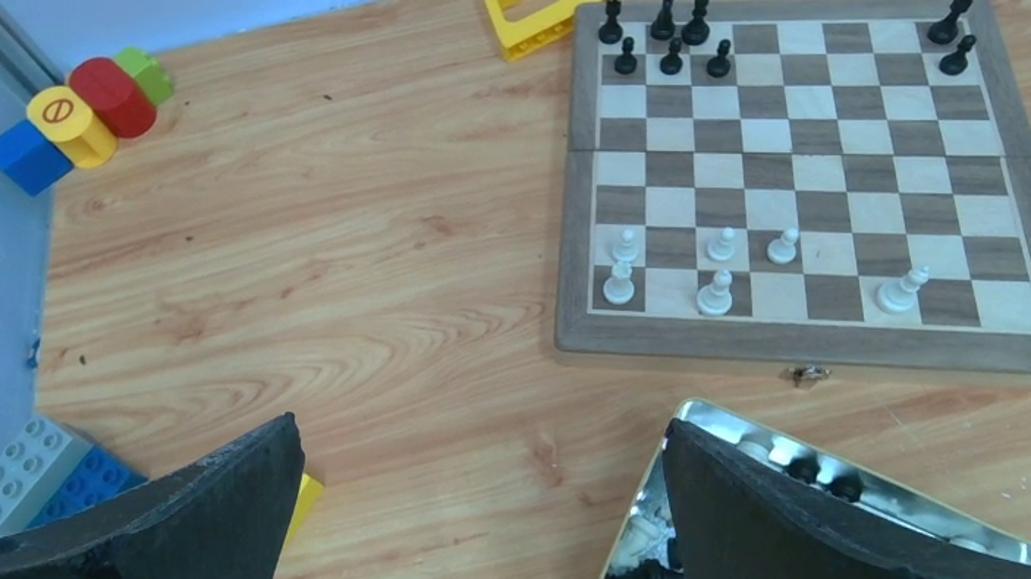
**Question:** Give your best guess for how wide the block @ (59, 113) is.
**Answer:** 37 mm

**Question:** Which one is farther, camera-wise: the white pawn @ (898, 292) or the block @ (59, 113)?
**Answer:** The block

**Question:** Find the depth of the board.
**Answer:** 402 mm

